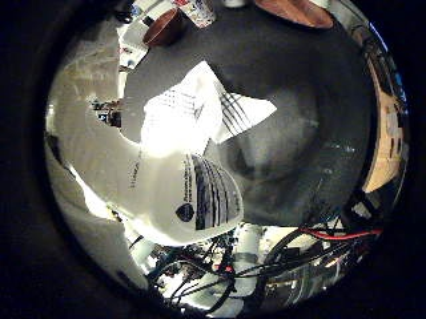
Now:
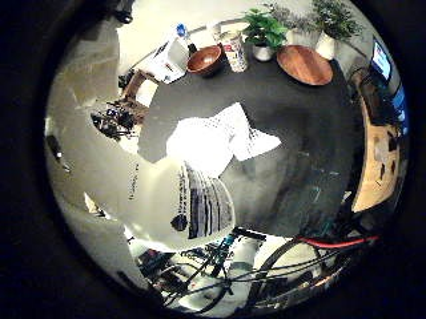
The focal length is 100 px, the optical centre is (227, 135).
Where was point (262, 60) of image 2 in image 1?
[235, 7]
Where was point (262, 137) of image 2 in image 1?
[246, 104]
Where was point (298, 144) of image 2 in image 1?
[300, 108]
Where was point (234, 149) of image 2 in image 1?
[208, 128]
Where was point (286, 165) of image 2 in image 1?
[286, 140]
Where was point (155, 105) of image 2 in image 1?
[126, 96]
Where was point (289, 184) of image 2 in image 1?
[290, 164]
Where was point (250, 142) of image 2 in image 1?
[228, 114]
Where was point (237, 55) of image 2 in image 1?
[195, 5]
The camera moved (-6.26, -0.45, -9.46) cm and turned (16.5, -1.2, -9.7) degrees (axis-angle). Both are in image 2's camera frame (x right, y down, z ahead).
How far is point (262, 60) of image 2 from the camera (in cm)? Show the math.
Same point in image 1: (235, 7)
Lens distortion: too large to triangulate
Depth ≈ 36.7 cm
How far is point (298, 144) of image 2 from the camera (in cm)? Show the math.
Same point in image 1: (300, 108)
Lens distortion: too large to triangulate
Depth ≈ 28.7 cm
